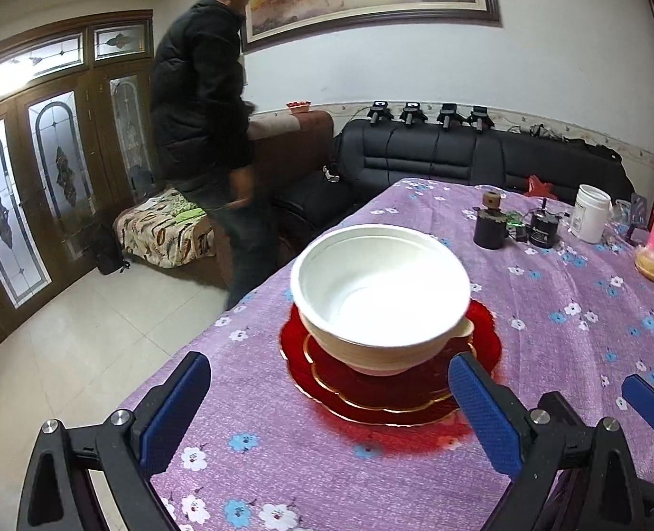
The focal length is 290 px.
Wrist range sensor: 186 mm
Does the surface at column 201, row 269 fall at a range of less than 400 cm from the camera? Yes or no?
yes
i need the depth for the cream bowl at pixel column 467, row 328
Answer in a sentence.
The estimated depth of the cream bowl at pixel column 467, row 328 from the camera is 20.3 cm.
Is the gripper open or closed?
The gripper is open.
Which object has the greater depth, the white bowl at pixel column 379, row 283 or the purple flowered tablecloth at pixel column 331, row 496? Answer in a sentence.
For the white bowl at pixel column 379, row 283 versus the purple flowered tablecloth at pixel column 331, row 496, the deeper object is the white bowl.
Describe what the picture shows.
A gripper reaches over a table with a purple flowered cloth, where a white bowl sits on shiny red plates, while a person in a dark jacket stands near a black sofa in the background.
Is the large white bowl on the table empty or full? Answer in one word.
Empty
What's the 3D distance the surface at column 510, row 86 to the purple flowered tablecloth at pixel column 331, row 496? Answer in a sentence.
A string stretched from the surface at column 510, row 86 to the purple flowered tablecloth at pixel column 331, row 496 would measure 187.8 cm.
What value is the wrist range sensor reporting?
The wrist range sensor reports 186 mm.
